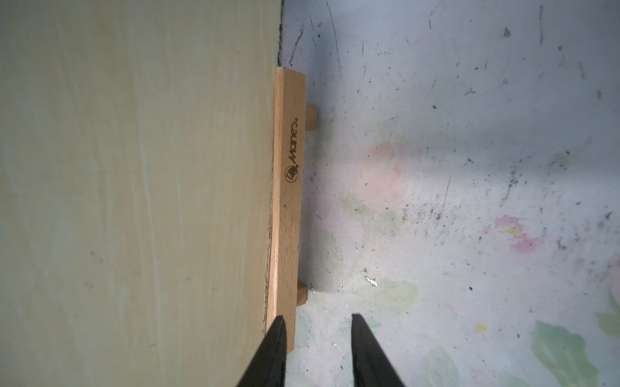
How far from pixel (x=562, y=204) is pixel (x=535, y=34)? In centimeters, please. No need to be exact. 9 cm
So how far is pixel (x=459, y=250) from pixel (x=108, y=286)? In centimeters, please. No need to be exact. 21 cm
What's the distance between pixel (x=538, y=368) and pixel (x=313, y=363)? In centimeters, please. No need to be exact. 18 cm
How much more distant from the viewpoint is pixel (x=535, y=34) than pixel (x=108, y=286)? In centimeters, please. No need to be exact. 2 cm
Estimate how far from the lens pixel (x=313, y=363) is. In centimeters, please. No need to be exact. 23 cm
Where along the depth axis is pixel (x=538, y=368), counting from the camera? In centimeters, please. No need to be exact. 15 cm
